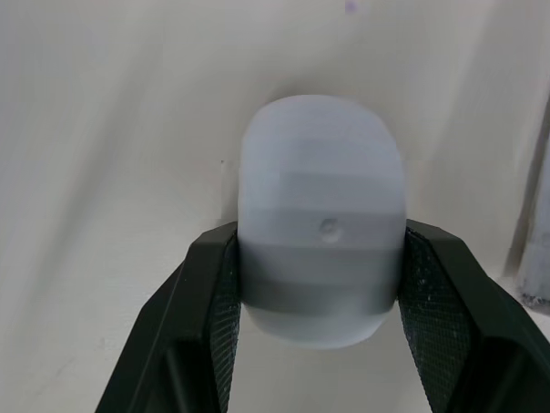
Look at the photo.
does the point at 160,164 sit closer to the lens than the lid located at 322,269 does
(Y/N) N.
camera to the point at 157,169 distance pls 103 millimetres.
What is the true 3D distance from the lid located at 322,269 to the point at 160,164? 56 millimetres.
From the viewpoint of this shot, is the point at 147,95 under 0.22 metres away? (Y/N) Y.
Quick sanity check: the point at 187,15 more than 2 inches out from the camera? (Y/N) Y.
